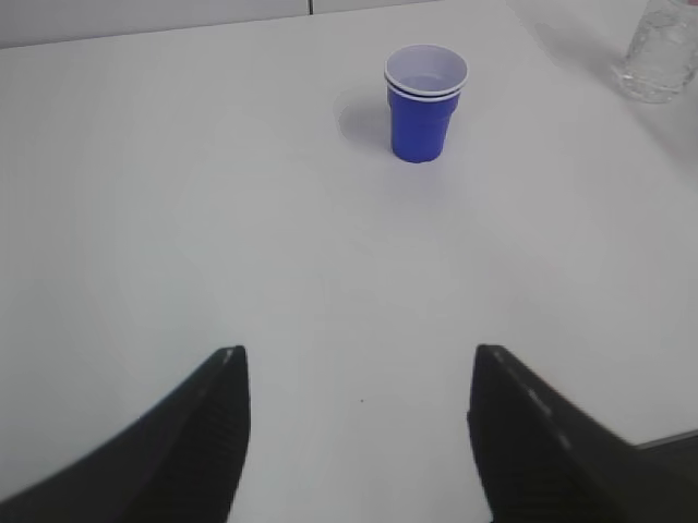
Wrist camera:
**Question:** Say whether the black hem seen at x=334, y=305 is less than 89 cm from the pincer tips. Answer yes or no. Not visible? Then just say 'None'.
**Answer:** None

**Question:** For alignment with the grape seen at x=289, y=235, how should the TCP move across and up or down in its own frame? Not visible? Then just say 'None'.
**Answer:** None

